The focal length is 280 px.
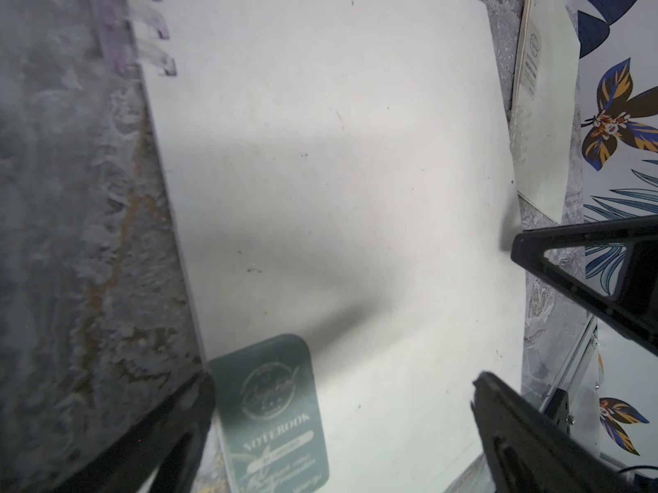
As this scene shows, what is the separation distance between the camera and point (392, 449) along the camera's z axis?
0.489 feet

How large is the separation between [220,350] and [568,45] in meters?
0.45

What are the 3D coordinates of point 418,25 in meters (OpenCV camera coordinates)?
(0.047, -0.110, 0.138)

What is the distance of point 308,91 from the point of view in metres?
0.11

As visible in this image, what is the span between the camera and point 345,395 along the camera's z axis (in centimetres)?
13.2

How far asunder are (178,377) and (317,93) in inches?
4.26

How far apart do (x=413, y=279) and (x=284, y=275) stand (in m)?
0.07

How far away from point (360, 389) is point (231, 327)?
2.80 inches

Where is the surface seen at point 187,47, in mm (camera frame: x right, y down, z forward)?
(-44, -59, 87)

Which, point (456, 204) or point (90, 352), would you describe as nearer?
point (90, 352)

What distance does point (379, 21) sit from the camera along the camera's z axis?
0.406ft

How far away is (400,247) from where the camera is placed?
140 millimetres

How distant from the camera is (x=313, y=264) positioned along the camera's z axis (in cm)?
11.7

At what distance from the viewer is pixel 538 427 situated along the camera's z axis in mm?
70

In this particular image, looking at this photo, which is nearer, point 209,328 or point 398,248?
point 209,328

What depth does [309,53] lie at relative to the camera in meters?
0.11

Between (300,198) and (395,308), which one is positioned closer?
(300,198)
